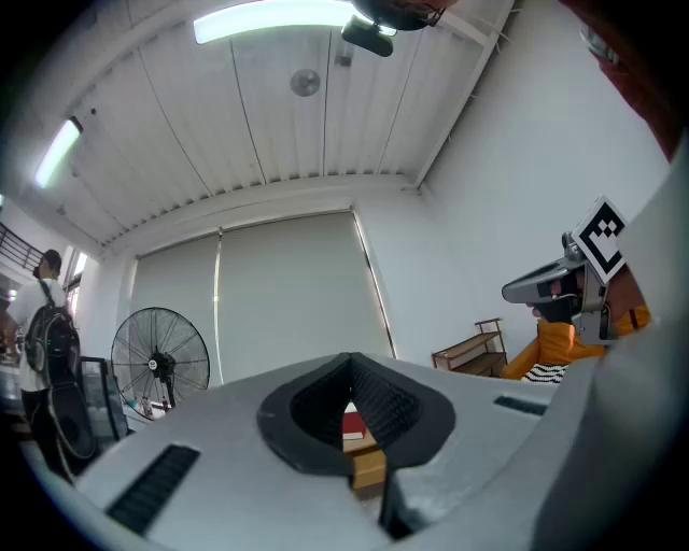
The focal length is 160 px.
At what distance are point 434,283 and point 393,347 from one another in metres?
0.798

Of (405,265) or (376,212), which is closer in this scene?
(405,265)

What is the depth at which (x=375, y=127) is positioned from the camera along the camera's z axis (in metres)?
1.370

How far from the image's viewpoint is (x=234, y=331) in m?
1.427

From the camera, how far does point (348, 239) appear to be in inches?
75.38

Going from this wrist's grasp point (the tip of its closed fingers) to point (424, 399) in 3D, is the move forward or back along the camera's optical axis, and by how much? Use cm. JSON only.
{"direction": "back", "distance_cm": 5.0}

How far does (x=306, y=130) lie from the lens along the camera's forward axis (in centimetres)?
127.9

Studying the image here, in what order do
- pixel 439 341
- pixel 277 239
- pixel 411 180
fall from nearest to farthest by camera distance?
1. pixel 439 341
2. pixel 277 239
3. pixel 411 180

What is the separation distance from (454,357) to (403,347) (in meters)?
0.457

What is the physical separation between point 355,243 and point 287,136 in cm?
137.8

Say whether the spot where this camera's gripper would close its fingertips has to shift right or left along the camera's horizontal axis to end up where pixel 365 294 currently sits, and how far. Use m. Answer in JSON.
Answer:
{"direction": "right", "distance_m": 0.204}

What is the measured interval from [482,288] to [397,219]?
124.7 cm

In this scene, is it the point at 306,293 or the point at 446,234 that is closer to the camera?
the point at 306,293

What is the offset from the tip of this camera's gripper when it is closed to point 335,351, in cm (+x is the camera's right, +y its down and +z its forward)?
(-10.6, 69.9, 136.8)

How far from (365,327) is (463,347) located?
0.964 metres

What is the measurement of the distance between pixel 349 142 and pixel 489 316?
7.879ft

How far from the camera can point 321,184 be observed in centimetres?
181.9

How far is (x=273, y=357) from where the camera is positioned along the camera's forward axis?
1.394 meters

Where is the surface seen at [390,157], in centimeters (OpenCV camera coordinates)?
(57.1, -148.4, 178.0)

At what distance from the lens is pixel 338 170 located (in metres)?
1.844

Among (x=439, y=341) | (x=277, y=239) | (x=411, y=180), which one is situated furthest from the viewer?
(x=411, y=180)

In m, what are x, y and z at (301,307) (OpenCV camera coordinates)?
(-0.439, 0.340, 1.591)

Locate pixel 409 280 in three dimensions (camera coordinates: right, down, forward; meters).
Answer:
(0.657, 0.069, 1.600)

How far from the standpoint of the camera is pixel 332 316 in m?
1.588

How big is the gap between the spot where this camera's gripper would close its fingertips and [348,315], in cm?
154.4

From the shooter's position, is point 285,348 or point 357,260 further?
point 357,260

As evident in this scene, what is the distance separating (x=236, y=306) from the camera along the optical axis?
151.8cm
